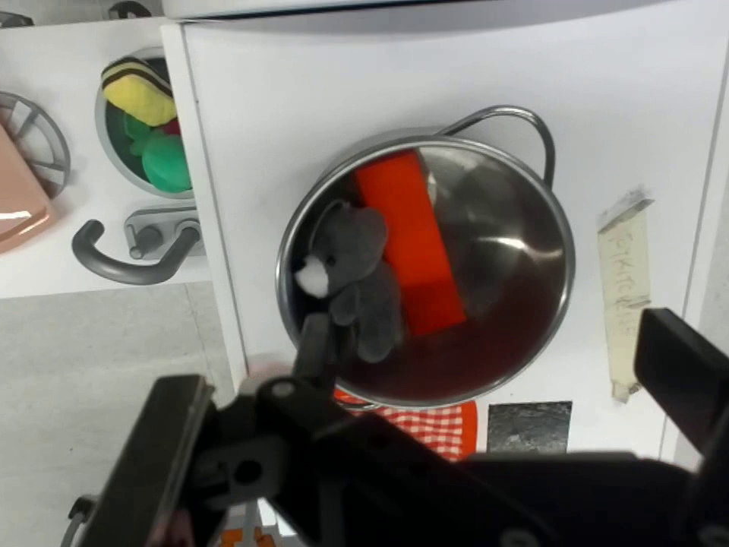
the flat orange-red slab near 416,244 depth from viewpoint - 25.2 centimetres
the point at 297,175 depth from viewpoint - 26.4 centimetres
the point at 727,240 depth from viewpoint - 116.4 centimetres
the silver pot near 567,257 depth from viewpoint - 21.8 centimetres
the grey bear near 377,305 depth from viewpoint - 24.0 centimetres
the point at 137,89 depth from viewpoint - 58.1 centimetres
